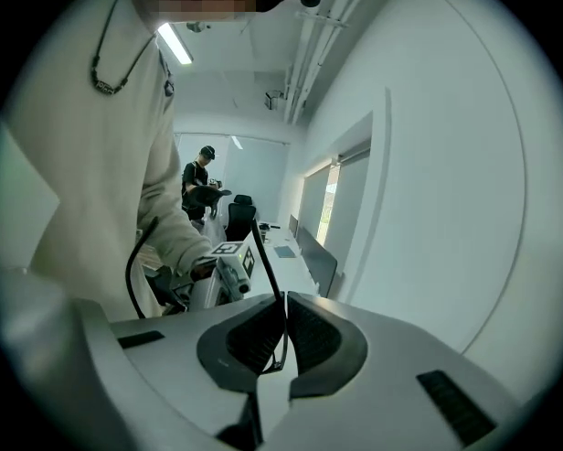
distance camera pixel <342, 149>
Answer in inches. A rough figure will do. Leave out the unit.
42

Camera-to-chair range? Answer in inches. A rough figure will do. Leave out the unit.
94

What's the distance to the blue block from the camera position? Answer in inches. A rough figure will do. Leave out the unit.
No blue block in view

